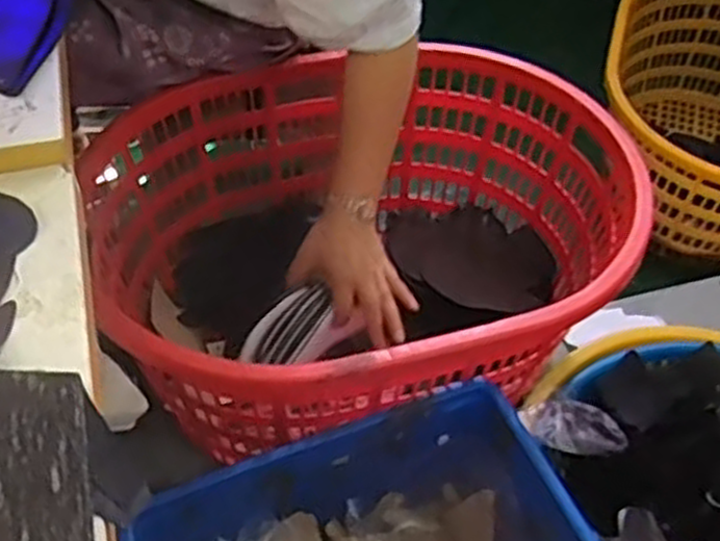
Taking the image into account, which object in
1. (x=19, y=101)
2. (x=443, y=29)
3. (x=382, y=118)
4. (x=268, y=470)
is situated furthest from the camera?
(x=443, y=29)

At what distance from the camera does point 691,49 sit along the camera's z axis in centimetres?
182.2

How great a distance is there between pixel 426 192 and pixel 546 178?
7.42 inches

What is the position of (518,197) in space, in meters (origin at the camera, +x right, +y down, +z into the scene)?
(0.218, -0.102, 1.136)

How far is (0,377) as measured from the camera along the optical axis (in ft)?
1.535

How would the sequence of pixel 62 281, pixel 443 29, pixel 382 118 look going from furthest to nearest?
1. pixel 443 29
2. pixel 382 118
3. pixel 62 281

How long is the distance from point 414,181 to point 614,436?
0.452 meters

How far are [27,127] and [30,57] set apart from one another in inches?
2.82

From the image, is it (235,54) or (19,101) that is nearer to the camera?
(19,101)

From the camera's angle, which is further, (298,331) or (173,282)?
(173,282)

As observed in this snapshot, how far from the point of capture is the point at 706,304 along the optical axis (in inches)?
48.48

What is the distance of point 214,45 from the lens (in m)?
0.957

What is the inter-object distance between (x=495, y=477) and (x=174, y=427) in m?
0.382

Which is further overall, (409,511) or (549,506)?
(409,511)

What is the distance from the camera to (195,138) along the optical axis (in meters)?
1.025

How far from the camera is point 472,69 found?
1.064m

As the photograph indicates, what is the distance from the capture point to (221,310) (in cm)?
113.7

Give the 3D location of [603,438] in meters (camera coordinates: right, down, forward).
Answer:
(0.273, 0.188, 0.947)

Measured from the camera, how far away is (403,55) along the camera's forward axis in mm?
852

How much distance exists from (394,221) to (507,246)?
160mm

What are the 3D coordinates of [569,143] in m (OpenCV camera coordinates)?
(0.262, -0.160, 1.031)

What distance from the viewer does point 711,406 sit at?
1091mm

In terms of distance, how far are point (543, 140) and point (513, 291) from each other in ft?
0.666
